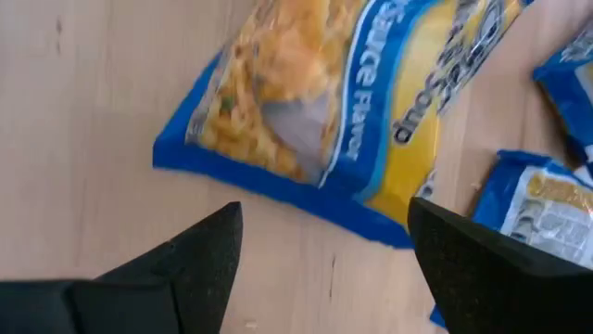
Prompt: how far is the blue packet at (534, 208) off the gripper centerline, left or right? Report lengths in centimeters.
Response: 13cm right to line up with the blue packet at (534, 208).

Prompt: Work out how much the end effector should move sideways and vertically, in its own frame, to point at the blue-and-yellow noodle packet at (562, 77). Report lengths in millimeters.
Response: The alignment correction needed for the blue-and-yellow noodle packet at (562, 77) in the gripper's frame is 154mm right and 43mm up.

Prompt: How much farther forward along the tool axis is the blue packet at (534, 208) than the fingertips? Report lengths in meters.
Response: About 0.06m.

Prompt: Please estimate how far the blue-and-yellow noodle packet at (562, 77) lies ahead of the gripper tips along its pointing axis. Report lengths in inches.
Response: That'd be 4in.

